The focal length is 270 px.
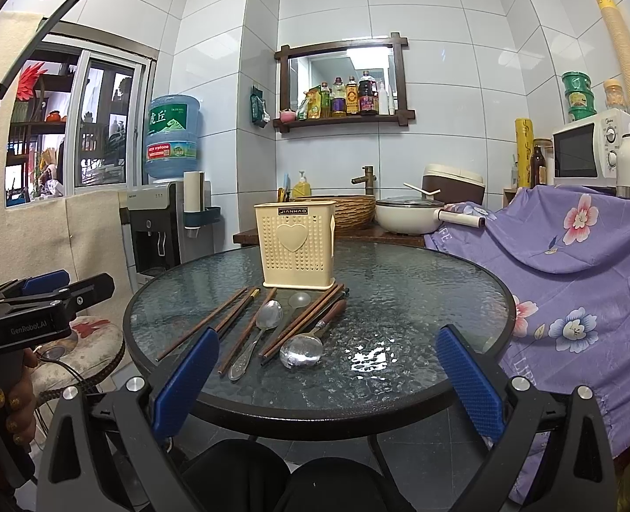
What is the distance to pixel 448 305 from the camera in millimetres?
392

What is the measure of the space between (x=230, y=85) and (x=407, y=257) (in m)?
1.105

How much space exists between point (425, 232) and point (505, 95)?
1.007 meters

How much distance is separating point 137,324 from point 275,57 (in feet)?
5.318

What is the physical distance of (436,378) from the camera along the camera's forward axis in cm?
23.4

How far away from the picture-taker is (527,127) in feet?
2.867

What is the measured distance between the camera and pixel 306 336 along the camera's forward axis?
0.306m

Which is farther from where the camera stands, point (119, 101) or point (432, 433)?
point (119, 101)

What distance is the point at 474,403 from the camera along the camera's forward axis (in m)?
0.070

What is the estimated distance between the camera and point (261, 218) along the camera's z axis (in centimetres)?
47.8

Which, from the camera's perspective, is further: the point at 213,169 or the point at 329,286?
the point at 213,169

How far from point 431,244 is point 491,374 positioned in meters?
0.916

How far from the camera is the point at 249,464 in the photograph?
0.269m

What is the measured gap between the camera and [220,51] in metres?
1.026

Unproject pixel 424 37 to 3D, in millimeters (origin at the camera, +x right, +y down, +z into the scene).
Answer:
(602, -1234, 1053)

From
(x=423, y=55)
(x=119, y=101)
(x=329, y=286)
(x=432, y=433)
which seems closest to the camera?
(x=329, y=286)

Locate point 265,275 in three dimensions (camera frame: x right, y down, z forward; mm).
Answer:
(-94, 37, 512)
